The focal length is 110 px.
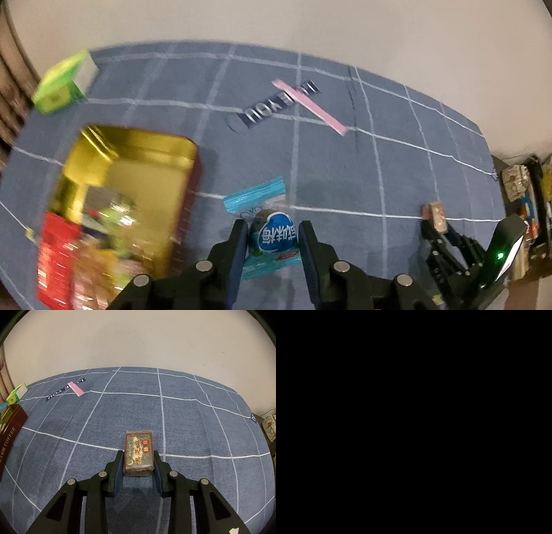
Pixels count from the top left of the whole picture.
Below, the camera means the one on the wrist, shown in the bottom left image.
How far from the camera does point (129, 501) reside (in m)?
0.092

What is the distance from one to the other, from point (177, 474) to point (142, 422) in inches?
3.95

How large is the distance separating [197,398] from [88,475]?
255mm

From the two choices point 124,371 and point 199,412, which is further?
point 124,371

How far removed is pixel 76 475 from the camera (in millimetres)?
107

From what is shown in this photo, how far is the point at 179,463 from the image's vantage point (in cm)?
12.0

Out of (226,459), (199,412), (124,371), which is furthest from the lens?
(124,371)

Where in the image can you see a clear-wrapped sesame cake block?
(138, 453)

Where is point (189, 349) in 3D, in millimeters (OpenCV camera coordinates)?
(166, -246, 240)

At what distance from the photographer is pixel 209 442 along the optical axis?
0.452ft

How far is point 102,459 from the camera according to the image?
12.4 centimetres

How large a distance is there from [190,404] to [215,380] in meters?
0.242

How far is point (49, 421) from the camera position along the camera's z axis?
16.6cm

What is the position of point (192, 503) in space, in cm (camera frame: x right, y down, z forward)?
(6.2, 8.8, 8.6)

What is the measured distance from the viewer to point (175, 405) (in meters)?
0.190

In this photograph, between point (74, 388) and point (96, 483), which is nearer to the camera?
point (96, 483)

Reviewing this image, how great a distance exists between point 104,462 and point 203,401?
22.9 centimetres

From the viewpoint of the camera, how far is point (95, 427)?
155mm
